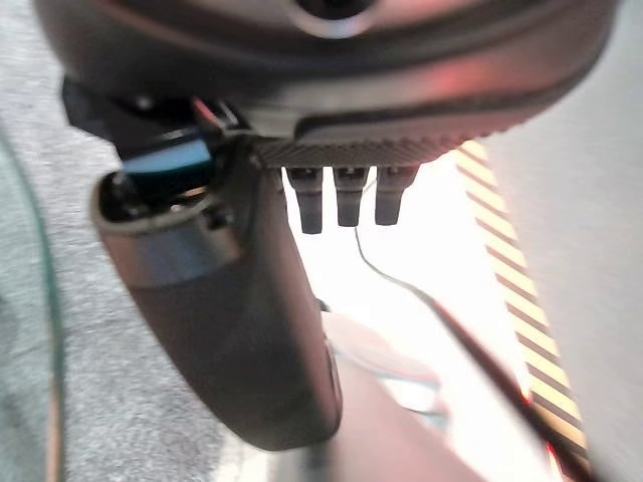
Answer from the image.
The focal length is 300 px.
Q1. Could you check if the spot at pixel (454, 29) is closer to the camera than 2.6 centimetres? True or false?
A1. false

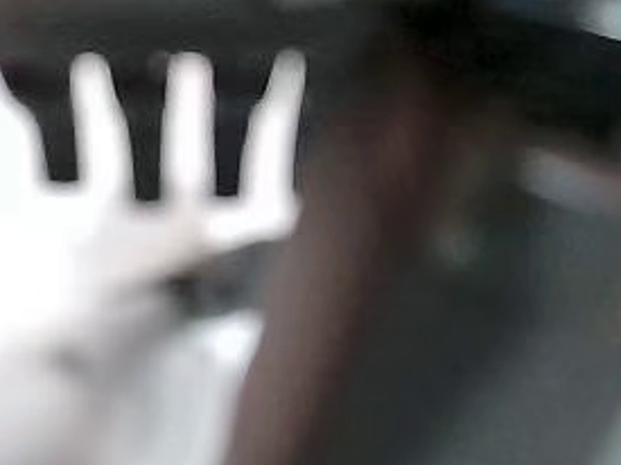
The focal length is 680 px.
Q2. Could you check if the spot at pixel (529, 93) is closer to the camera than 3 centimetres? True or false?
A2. false

